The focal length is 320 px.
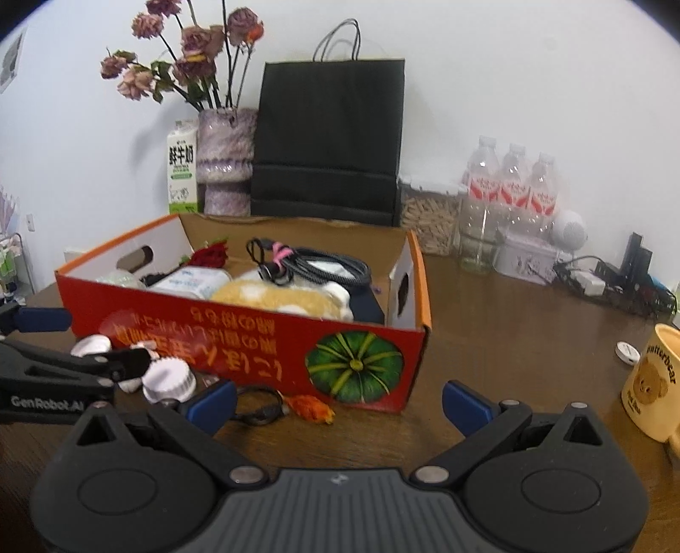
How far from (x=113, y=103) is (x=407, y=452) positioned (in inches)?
42.72

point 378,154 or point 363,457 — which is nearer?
point 363,457

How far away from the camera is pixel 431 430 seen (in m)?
0.197

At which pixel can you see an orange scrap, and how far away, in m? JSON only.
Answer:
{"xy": [310, 409], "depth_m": 0.195}

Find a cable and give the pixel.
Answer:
(265, 413)

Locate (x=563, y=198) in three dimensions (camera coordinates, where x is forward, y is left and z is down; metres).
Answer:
(0.502, -0.454, -0.223)

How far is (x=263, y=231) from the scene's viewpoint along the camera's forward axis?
0.399 metres

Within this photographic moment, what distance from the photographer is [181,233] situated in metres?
0.406

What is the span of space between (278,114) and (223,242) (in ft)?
0.901

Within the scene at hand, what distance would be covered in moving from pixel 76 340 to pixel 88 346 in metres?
0.061

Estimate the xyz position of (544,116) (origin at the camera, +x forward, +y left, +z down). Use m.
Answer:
(0.438, -0.397, -0.373)

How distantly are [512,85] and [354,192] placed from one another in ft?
1.286

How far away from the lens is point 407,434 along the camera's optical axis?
19.4cm

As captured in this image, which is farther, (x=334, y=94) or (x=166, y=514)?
(x=334, y=94)

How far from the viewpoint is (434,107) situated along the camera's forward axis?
496 millimetres

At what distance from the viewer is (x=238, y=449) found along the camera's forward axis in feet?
0.560

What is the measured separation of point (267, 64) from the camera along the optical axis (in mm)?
429

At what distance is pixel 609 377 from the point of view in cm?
24.6
